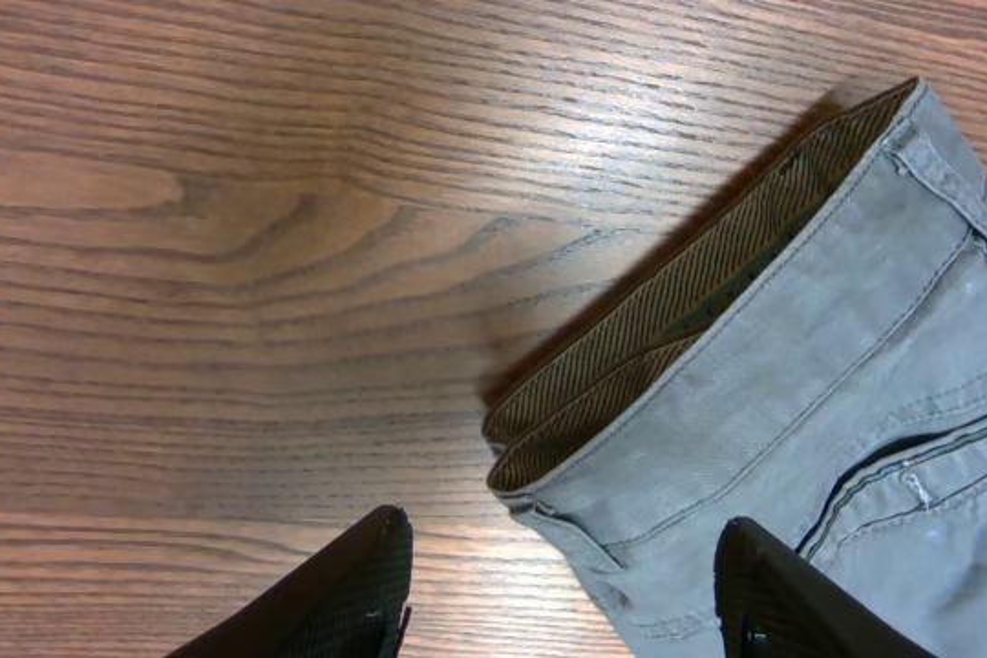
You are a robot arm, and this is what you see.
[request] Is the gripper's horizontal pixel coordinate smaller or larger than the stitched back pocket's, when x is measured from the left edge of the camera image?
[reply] smaller
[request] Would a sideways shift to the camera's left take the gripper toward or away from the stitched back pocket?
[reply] away from
